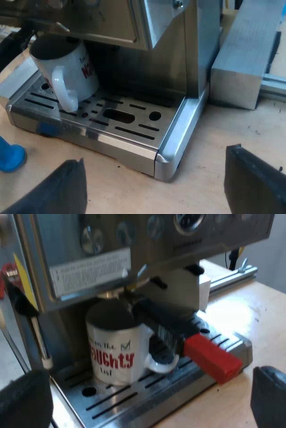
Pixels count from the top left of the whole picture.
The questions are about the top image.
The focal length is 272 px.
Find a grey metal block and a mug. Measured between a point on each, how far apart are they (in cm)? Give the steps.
Grey metal block: at (243, 57), depth ~ 44.2 cm
Mug: at (67, 73), depth ~ 41.2 cm
Difference in the image plane ~ 27.7 cm
Depth difference = 44.2 - 41.2 = 3.0 cm
Straight-line distance = sqrt(difference in the image plane**2 + depth difference**2) = sqrt(27.7**2 + 3.0**2) = 27.9 cm
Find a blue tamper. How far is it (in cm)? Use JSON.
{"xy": [9, 156], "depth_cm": 45.5}
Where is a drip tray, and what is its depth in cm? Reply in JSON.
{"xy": [129, 134], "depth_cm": 40.9}
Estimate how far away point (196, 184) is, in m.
0.403
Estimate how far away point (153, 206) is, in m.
0.391
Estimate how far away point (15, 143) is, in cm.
50.0
